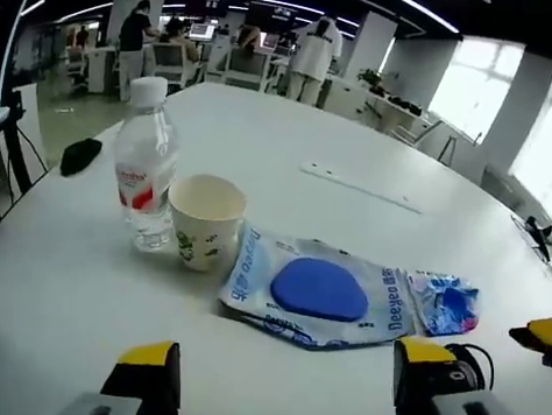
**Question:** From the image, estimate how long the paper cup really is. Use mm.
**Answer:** 90 millimetres.

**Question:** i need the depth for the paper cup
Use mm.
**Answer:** 240 millimetres.

